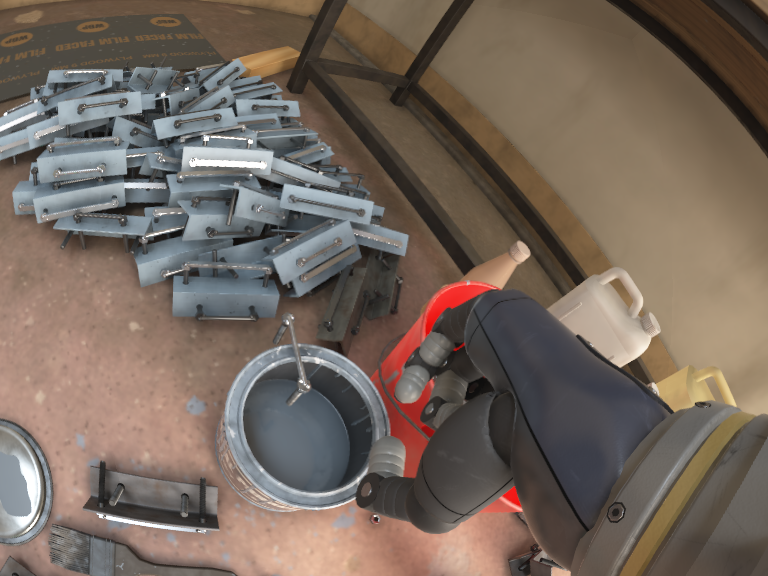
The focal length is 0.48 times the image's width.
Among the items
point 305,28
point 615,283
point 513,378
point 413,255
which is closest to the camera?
point 513,378

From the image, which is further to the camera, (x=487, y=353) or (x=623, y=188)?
(x=623, y=188)

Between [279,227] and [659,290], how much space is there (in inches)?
38.56

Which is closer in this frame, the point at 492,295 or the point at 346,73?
the point at 492,295

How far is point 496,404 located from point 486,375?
22 mm

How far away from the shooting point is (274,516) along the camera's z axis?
1.195ft

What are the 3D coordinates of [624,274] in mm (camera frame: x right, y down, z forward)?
(455, -26, 592)

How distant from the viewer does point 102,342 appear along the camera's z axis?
1.208 feet

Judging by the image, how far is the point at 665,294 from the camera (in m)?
0.815

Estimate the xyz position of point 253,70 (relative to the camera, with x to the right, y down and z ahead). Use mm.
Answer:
(-353, -589, 831)

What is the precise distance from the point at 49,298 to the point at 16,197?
19.1 centimetres

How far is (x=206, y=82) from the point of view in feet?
2.163

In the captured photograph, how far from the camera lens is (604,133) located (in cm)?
83.7

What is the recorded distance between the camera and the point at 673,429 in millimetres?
51

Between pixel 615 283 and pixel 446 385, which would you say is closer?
pixel 446 385

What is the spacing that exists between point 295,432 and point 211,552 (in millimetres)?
183

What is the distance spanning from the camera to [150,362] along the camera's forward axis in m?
0.392

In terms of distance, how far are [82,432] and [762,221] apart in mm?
1374

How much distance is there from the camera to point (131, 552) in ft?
0.819

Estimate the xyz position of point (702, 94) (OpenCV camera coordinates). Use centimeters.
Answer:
(82.0, -49.8, 59.7)

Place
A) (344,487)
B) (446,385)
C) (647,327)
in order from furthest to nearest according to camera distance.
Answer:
(647,327), (344,487), (446,385)

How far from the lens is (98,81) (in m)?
0.419
